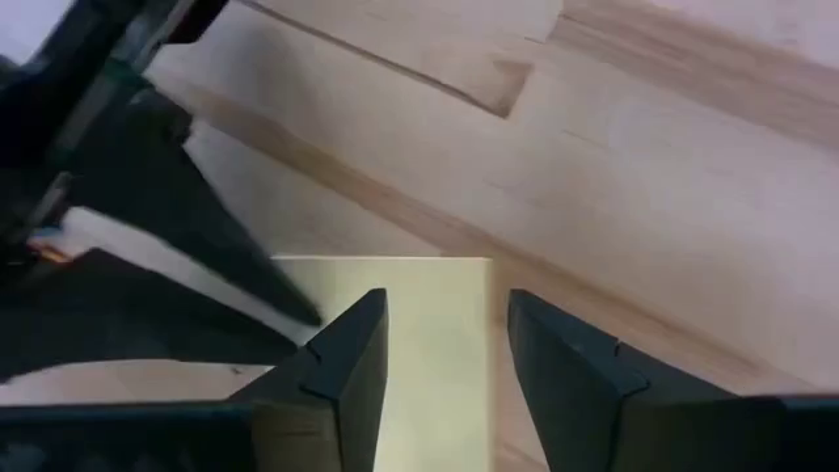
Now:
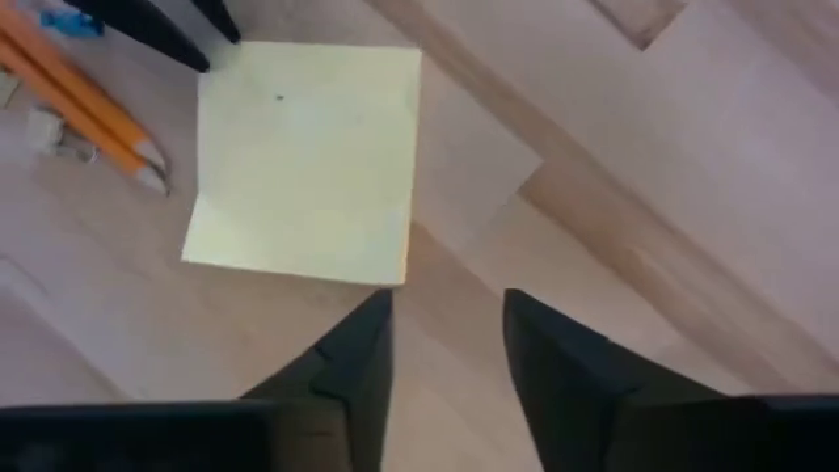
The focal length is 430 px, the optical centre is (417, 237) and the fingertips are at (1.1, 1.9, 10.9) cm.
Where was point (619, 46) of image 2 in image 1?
[480, 120]
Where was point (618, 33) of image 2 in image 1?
[475, 108]
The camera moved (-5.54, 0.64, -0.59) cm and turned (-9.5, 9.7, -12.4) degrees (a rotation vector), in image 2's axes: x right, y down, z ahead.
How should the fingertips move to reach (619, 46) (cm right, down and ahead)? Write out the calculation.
Match in image 1: (480, 120)
Lens distortion: small
Without the rotation = (480, 120) rotated by (9.5, -9.7, 12.4) degrees = (441, 51)
Shift in x = 441 - 619 = -178 px
Pixels from centre = 441 - 417 = 24 px
Depth = (focal length · move right - pixels from centre · move ahead) / shift = (430 · (-5.54) - 24 · (-0.59)) / (-178) = (-2382.2 - (-14.16)) / (-178) = -2368.04 / (-178) = 13.3 cm
Right of the camera = (x - centre x) · depth / focal length = (619 - 417) · 13.3 / 430 = 6.2 cm
Down from the camera = (y - centre y) · depth / focal length = (46 - 237) · 13.3 / 430 = -5.9 cm
From the fingertips = (right, down, depth) - fingertips = (6.2, -5.9, 13.3) - (1.1, 1.9, 10.9) = (5.1, -7.8, 2.4) cm
Would the fingertips close on that exact spot? no
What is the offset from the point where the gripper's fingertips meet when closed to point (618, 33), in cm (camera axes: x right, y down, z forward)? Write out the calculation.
Match in image 1: (475, 108)
Lens distortion: small
Without the rotation = (475, 108) rotated by (9.5, -9.7, 12.4) degrees = (439, 37)
Shift in x = 439 - 618 = -179 px
Pixels from centre = 439 - 417 = 22 px
Depth = (focal length · move right - pixels from centre · move ahead) / shift = (430 · (-5.54) - 22 · (-0.59)) / (-179) = (-2382.2 - (-12.98)) / (-179) = -2369.22 / (-179) = 13.2 cm
Right of the camera = (x - centre x) · depth / focal length = (618 - 417) · 13.2 / 430 = 6.2 cm
Down from the camera = (y - centre y) · depth / focal length = (33 - 237) · 13.2 / 430 = -6.3 cm
From the fingertips = (right, down, depth) - fingertips = (6.2, -6.3, 13.2) - (1.1, 1.9, 10.9) = (5.1, -8.2, 2.3) cm
Would the fingertips close on that exact spot? no
